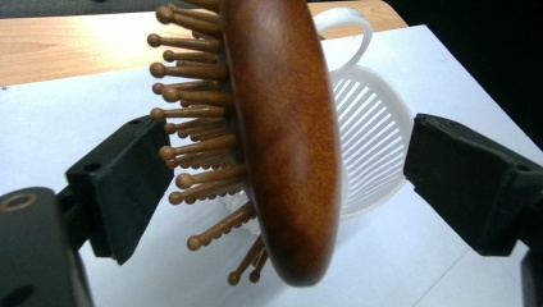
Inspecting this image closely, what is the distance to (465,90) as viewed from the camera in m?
0.44

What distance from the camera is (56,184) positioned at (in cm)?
19.2

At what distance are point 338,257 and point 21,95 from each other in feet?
0.93

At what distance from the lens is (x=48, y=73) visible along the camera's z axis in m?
0.25

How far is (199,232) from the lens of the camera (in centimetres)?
20.8

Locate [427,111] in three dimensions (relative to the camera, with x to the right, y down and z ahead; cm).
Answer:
(21.2, -5.7, 37.7)

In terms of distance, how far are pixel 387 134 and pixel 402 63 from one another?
254mm

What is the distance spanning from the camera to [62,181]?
0.636ft

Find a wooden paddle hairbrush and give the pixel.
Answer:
(282, 134)

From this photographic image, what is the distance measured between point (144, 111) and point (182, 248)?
0.400ft

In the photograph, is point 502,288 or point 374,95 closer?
point 374,95

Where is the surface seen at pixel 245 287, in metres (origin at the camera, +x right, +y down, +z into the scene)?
(-0.019, 0.097, 0.200)

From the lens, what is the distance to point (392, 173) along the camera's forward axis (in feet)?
0.64

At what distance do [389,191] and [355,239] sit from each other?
0.333 ft

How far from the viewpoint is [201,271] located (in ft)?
0.64

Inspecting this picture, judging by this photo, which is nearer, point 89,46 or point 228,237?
point 228,237

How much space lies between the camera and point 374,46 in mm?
412
